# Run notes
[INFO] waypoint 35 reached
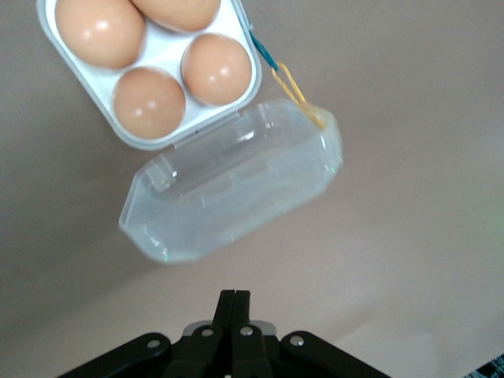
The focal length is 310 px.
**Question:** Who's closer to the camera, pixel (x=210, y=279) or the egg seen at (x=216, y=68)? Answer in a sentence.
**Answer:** Comparing how far pixel (x=210, y=279) and the egg seen at (x=216, y=68) are from the camera, the nearer is the egg seen at (x=216, y=68).

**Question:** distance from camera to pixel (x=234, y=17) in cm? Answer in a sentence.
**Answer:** In this image, the depth of pixel (x=234, y=17) is roughly 18.1 centimetres.

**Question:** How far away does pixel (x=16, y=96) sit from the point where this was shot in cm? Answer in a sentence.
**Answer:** Pixel (x=16, y=96) lies at roughly 19.4 centimetres from the camera.

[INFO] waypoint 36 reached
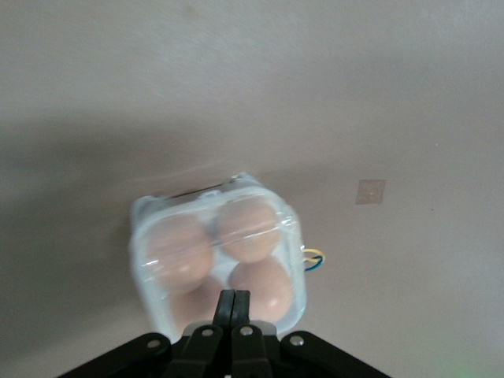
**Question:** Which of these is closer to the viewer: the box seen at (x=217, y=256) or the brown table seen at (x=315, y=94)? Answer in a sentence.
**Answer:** Between the box seen at (x=217, y=256) and the brown table seen at (x=315, y=94), the one that comes first in depth is the box.

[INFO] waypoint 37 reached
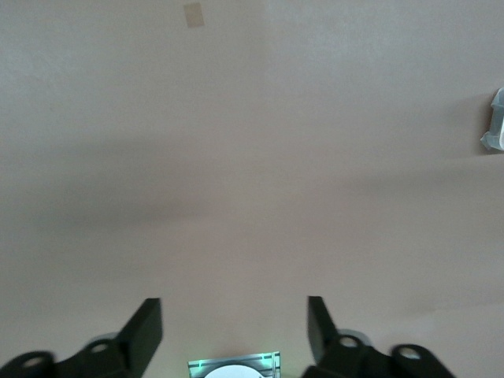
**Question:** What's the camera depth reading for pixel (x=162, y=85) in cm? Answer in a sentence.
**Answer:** Pixel (x=162, y=85) is at a depth of 45.1 centimetres.

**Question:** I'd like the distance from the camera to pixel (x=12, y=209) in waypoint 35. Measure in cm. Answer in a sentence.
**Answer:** The z-distance from the camera to pixel (x=12, y=209) in waypoint 35 is 22.2 centimetres.

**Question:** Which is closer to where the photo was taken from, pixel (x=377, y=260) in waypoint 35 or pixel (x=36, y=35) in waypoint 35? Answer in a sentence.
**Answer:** Between pixel (x=377, y=260) in waypoint 35 and pixel (x=36, y=35) in waypoint 35, the one more in the foreground is pixel (x=36, y=35) in waypoint 35.

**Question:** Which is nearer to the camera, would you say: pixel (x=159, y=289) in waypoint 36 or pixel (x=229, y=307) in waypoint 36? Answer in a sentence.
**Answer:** For pixel (x=159, y=289) in waypoint 36 versus pixel (x=229, y=307) in waypoint 36, closer to the camera is pixel (x=229, y=307) in waypoint 36.

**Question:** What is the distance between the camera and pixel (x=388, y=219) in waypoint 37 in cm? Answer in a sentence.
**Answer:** Pixel (x=388, y=219) in waypoint 37 appears at a camera distance of 56.2 centimetres.

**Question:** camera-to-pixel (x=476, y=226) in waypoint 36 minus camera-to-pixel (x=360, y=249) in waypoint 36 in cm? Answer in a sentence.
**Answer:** Pixel (x=476, y=226) in waypoint 36 is more remote from the camera than pixel (x=360, y=249) in waypoint 36 by 4.8 centimetres.

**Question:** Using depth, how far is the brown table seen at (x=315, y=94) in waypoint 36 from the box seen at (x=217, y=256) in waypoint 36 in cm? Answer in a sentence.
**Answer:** The box seen at (x=217, y=256) in waypoint 36 lies at a distance from the brown table seen at (x=315, y=94) in waypoint 36 of about 14.0 centimetres.

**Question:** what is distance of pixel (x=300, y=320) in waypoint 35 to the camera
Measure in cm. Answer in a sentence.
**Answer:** The camera is separated from pixel (x=300, y=320) in waypoint 35 by 37.2 centimetres.

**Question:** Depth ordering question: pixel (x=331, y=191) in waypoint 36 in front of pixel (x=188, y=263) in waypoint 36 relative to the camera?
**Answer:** Nope.

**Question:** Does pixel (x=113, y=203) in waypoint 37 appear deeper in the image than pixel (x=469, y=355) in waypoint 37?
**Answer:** Nope.

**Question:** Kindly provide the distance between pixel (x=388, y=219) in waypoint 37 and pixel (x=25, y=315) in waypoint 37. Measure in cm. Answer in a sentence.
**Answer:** Going straight from pixel (x=388, y=219) in waypoint 37 to pixel (x=25, y=315) in waypoint 37 covers 69.3 centimetres.

